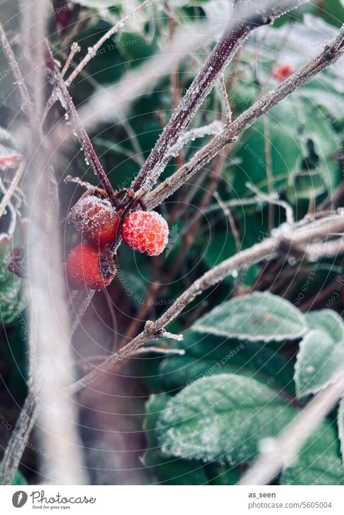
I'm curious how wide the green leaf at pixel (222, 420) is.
2.2cm
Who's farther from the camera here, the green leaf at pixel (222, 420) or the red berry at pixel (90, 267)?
the green leaf
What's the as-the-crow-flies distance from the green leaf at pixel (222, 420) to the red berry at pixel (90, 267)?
5.4cm
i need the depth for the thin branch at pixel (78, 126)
14.3cm
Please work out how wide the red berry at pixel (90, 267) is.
1.1cm
